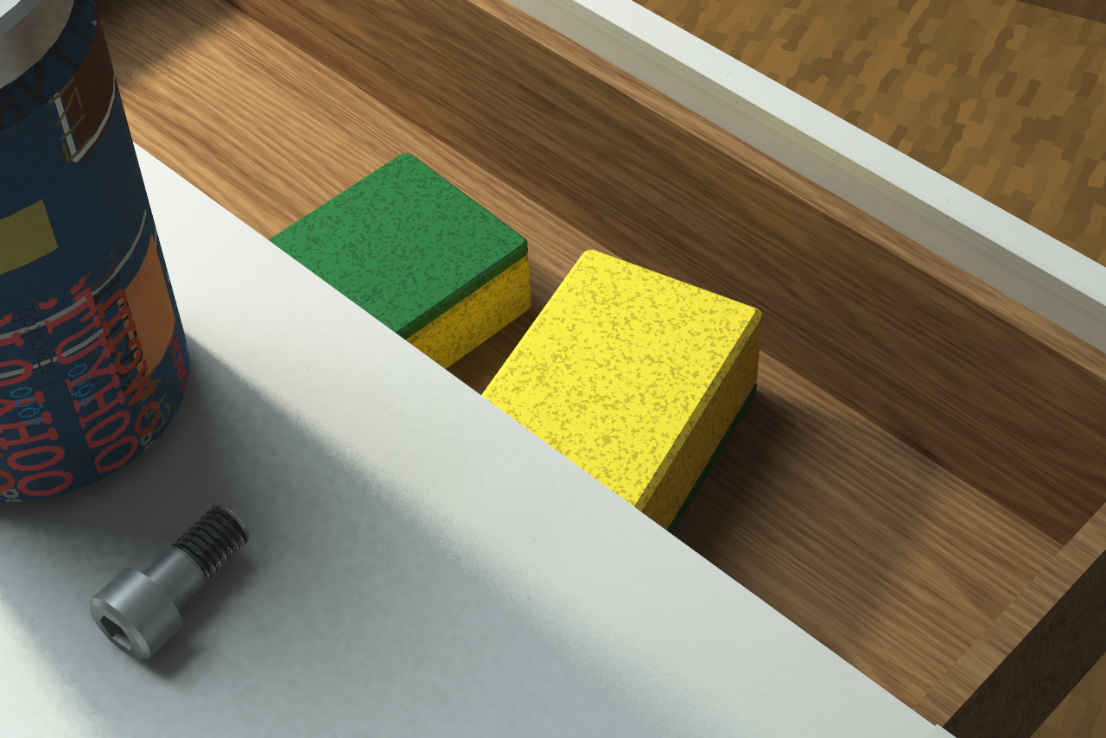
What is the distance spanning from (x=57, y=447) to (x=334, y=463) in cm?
6.6

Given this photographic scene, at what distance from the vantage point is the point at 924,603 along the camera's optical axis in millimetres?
559

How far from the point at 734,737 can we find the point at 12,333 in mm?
180

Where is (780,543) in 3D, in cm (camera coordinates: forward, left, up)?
(57.4, -6.8, -5.2)

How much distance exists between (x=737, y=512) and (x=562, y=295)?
0.09 metres

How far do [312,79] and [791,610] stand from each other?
0.945ft

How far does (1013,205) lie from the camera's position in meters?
1.27

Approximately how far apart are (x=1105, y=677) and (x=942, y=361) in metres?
0.54

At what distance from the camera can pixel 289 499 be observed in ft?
1.52

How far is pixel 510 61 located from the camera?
0.63m

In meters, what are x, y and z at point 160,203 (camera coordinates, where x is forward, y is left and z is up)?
(0.531, 0.109, 0.046)

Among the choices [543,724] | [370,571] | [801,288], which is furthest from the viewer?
[801,288]

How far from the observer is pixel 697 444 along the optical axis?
0.57 m

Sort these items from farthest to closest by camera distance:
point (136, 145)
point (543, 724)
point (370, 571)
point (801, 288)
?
point (801, 288) → point (136, 145) → point (370, 571) → point (543, 724)

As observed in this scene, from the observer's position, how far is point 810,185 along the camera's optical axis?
0.57 metres

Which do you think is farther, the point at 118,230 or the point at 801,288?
the point at 801,288

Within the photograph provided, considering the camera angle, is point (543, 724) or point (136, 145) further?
point (136, 145)

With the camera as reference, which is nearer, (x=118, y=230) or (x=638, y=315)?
(x=118, y=230)

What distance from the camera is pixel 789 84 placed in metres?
1.35

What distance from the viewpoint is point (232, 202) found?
0.68 m

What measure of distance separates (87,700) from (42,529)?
0.167 feet

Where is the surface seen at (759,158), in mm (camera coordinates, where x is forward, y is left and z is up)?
(574, -62, 63)

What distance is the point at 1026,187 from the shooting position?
128.0 cm
